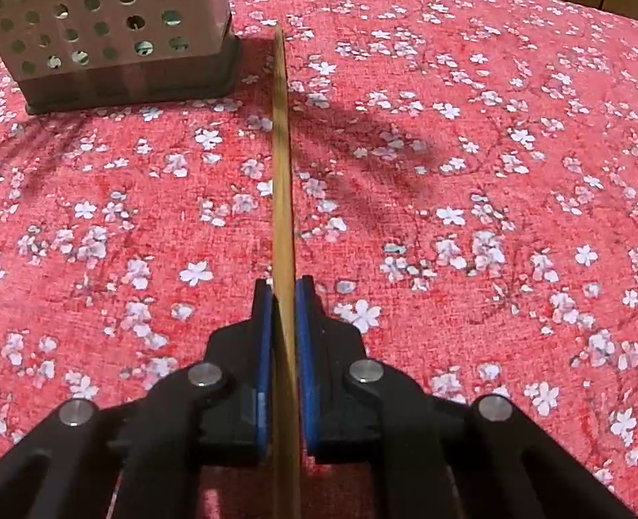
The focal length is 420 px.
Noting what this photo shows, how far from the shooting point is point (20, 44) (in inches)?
5.85

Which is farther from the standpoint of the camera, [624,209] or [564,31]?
[564,31]

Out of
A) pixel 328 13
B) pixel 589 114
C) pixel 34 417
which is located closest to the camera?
pixel 34 417

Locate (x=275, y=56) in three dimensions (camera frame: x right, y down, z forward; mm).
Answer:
(-22, -106, 199)

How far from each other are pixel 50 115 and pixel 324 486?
22.1 cm

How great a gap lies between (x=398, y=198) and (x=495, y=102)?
8.6 centimetres

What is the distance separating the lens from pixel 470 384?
117mm

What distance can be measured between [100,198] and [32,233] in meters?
0.034

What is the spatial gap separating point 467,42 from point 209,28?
0.152 metres

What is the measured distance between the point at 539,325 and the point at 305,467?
0.086 metres

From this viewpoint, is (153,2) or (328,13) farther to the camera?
(328,13)

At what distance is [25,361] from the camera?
117mm

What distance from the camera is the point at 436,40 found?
0.702 feet

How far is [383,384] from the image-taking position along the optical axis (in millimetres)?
81

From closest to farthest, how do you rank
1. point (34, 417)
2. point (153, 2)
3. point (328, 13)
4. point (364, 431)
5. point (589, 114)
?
point (364, 431)
point (34, 417)
point (153, 2)
point (589, 114)
point (328, 13)

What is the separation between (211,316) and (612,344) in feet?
0.456

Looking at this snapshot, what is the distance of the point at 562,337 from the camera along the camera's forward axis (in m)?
0.123

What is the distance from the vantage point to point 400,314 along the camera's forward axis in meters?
0.130

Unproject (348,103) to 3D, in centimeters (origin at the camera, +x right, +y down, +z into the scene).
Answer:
(1.4, -7.1, 18.2)

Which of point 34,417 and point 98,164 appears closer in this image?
point 34,417

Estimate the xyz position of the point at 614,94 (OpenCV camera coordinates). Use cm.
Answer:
(18.5, -9.0, 19.4)

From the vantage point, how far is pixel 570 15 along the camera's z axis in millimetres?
248

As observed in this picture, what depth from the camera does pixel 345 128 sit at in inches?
6.84
